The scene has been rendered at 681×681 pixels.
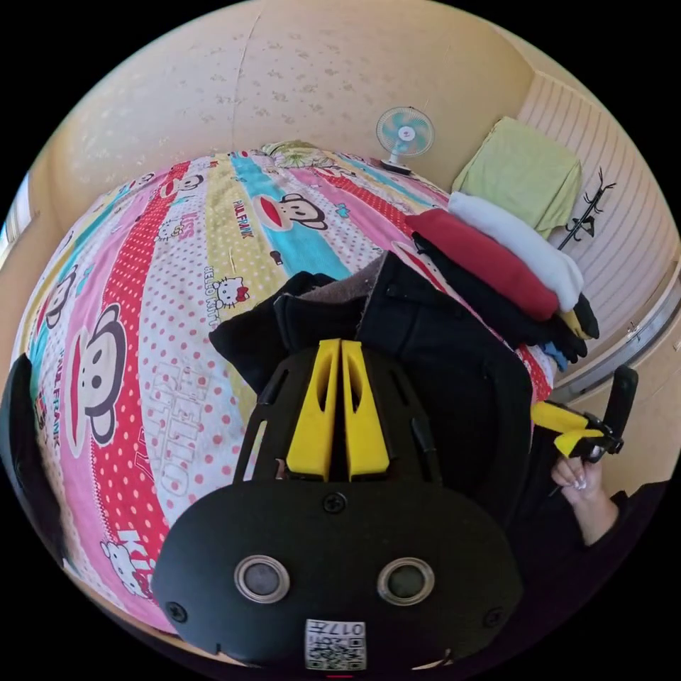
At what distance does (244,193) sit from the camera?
0.397 metres

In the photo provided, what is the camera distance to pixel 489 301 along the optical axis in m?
0.320

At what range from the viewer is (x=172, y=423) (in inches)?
5.46

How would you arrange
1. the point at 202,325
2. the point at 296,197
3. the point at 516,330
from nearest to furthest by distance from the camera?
the point at 202,325 < the point at 516,330 < the point at 296,197

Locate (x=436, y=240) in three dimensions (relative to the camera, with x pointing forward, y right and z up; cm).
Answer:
(35.5, 19.0, 22.4)

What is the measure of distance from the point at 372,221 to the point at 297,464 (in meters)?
0.518

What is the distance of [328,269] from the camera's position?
307 mm

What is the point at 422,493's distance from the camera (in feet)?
0.156

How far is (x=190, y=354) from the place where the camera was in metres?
0.178

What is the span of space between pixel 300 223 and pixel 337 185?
13.84 inches

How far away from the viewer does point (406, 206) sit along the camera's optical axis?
0.563m

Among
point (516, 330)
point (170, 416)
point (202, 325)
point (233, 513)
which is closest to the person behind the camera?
point (233, 513)

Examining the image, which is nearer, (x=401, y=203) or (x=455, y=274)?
(x=455, y=274)

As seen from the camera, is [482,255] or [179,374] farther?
[482,255]

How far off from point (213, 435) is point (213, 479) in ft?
0.130

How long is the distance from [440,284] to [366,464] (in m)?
0.385

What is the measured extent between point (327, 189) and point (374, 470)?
2.299ft

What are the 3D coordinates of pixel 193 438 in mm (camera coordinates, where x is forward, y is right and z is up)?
(139, -137, -81)

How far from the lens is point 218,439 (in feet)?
0.480

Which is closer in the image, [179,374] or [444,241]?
[179,374]

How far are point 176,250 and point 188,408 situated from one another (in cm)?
29.1

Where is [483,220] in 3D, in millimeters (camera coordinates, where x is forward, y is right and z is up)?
(300, 282, 261)

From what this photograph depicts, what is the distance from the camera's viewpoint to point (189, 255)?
25.2cm
